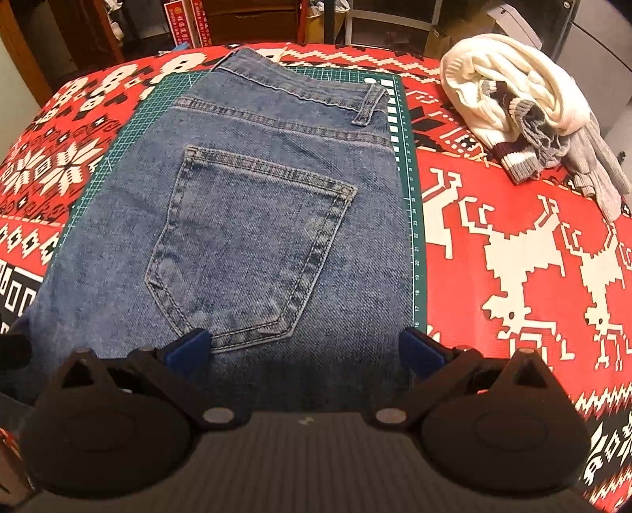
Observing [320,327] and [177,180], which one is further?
[177,180]

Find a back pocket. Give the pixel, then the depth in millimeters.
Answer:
(252, 244), 168 millimeters

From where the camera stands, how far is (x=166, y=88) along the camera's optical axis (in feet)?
0.945

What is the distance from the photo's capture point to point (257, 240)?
0.169 m

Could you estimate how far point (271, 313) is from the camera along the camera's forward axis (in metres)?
0.152

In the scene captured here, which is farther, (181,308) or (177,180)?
(177,180)

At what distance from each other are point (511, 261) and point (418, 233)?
0.079m

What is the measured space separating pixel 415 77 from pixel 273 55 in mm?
183

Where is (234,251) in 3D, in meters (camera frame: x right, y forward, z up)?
(-0.040, 0.166, 0.004)

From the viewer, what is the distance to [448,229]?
18.9 cm

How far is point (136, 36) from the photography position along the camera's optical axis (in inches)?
47.32

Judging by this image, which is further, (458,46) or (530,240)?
(458,46)

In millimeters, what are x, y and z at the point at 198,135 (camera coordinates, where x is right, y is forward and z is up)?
(-77, 192, 91)

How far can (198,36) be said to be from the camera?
1.210 meters

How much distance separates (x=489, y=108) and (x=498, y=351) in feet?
0.689

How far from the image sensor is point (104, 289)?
163 mm

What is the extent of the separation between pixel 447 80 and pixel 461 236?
17.6 centimetres

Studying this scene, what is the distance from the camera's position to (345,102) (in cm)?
21.3
